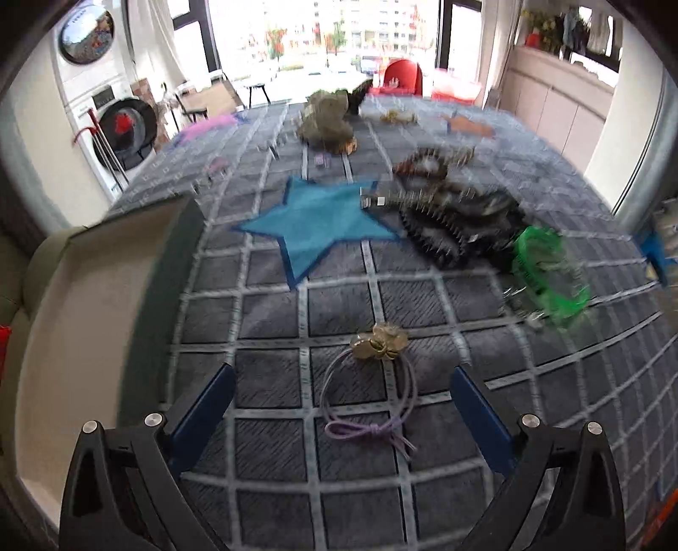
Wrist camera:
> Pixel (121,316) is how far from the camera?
approx. 6.1 in
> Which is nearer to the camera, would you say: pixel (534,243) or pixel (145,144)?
pixel (534,243)
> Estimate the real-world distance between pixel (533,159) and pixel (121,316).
approx. 21.2 in
